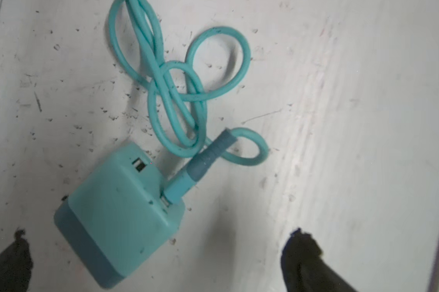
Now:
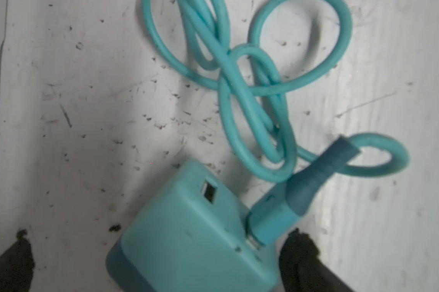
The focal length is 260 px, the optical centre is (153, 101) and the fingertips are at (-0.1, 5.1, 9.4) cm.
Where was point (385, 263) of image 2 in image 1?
[266, 235]
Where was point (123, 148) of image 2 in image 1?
[82, 133]
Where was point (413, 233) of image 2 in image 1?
[285, 213]
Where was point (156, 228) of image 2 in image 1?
[94, 185]
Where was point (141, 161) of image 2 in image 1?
[95, 144]
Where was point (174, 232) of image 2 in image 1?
[108, 188]
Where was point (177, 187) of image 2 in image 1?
[114, 156]
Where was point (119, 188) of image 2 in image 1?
[74, 165]
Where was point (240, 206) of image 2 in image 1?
[163, 179]
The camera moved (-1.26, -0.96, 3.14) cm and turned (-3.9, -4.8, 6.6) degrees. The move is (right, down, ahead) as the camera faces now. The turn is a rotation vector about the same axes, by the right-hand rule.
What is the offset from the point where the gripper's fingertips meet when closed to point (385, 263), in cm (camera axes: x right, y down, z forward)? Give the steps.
Match in image 1: (266, 235)
Lens distortion: small
Without the rotation = (266, 235) rotated by (3.9, 4.8, -6.6) degrees = (303, 203)
Parallax in x = 303 − 385 = -82 px
Pixels from centre = 303 − 153 = 150 px
Depth = (focal length × move right − pixels from centre × move ahead) ÷ parallax = (260 × (-1.26) − 150 × 3.14) ÷ (-82) = (-327.6 − 471) ÷ (-82) = -798.6 ÷ (-82) = 9.7 cm
Right of the camera ≈ 8.7 cm
Down from the camera ≈ 5.7 cm
Offset = (right, down, depth) − fingertips = (8.7, 5.7, 9.7) − (-0.1, 5.1, 9.4) = (8.8, 0.6, 0.3) cm
Would the fingertips close on that exact spot? no
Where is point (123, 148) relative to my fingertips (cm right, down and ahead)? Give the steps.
Match in image 1: (82, 133)
Lens distortion: small
Without the rotation = (82, 133) rotated by (3.9, 4.8, -6.6) degrees = (108, 121)
Parallax in y = 121 − 148 = -27 px
Pixels from centre = 121 − 101 = 20 px
Depth = (focal length × move down − pixels from centre × move ahead) ÷ parallax = (260 × (-0.96) − 20 × 3.14) ÷ (-27) = (-249.6 − 62.8) ÷ (-27) = -312.4 ÷ (-27) = 11.6 cm
Right of the camera = (x − centre x) × depth ÷ focal length = (123 − 153) × 11.6 ÷ 260 = -1.3 cm
Down from the camera = (y − centre y) × depth ÷ focal length = (148 − 101) × 11.6 ÷ 260 = 2.1 cm
Offset = (right, down, depth) − fingertips = (-1.3, 2.1, 11.6) − (-0.1, 5.1, 9.4) = (-1.2, -3.0, 2.2) cm
Would the fingertips close on that exact spot? no
